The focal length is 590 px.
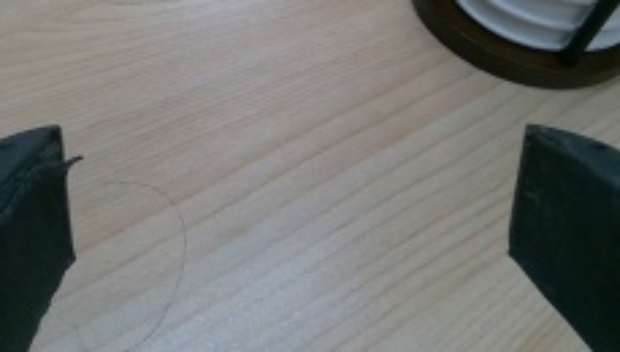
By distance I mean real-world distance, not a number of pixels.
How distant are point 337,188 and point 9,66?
0.448ft

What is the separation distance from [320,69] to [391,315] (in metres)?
0.104

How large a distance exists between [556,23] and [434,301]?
0.125m

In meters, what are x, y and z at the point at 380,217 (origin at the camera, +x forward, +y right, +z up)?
(0.211, 0.023, -0.014)

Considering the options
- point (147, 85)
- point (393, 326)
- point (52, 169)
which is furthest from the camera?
point (147, 85)

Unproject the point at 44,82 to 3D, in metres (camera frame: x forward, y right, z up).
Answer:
(0.216, -0.104, 0.036)

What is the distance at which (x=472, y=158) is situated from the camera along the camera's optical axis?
0.232 metres

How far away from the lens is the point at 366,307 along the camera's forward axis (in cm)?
19.3

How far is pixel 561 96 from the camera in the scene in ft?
0.851

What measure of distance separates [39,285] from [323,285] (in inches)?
4.80

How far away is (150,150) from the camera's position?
0.209 meters

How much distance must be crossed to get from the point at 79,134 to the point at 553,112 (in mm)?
189

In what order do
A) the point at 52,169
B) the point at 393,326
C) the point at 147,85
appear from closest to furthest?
the point at 52,169, the point at 393,326, the point at 147,85

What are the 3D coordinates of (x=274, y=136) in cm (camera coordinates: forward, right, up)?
(22.2, -1.4, 1.5)

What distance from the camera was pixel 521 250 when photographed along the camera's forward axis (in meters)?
0.105

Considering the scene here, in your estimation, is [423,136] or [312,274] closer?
[312,274]

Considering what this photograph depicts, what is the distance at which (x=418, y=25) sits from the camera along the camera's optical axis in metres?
0.269

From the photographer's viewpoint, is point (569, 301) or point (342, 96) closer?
point (569, 301)

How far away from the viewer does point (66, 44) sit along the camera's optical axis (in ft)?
0.747

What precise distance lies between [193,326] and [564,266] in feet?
0.383

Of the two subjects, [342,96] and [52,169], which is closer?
[52,169]

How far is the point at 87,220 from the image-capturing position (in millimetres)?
190

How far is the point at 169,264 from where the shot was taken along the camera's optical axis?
0.616 ft
